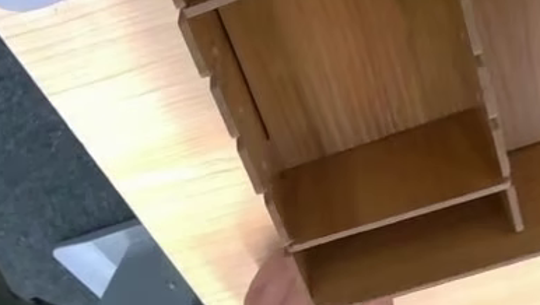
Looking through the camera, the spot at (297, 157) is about 296 millimeters away.
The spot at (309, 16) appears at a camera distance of 275 millimeters.
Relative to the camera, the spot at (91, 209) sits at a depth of 1441 millimeters.
